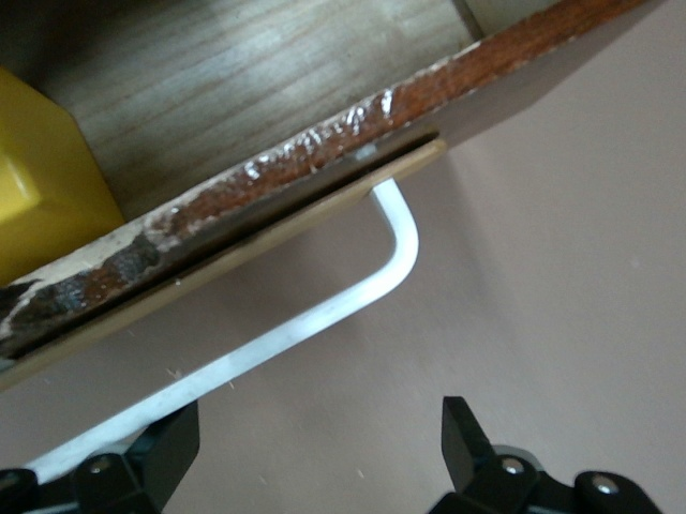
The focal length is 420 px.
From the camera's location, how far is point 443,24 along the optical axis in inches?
9.80

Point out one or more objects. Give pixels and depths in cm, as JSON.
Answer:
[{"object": "white handle", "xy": [322, 317], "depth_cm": 12.9}]

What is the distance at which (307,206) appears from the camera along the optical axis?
0.147m

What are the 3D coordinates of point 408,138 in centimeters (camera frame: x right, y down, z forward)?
(2.0, -3.8, 13.0)

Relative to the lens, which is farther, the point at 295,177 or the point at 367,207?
the point at 367,207

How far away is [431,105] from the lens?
11.4 cm

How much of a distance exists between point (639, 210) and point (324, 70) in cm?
23.8

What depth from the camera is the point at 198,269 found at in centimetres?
14.4

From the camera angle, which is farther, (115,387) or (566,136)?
(566,136)

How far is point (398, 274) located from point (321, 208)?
0.120 ft

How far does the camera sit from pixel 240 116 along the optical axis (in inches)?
9.75

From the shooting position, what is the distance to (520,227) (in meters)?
0.286

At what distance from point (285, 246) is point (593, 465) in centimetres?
25.4

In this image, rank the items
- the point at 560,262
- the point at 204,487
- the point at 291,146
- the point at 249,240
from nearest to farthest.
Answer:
the point at 291,146 → the point at 249,240 → the point at 204,487 → the point at 560,262

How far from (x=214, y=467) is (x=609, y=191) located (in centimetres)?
32.7

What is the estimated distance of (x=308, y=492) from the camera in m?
0.267

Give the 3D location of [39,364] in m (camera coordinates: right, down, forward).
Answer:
(-0.103, 0.034, 0.138)

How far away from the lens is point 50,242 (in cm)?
18.7
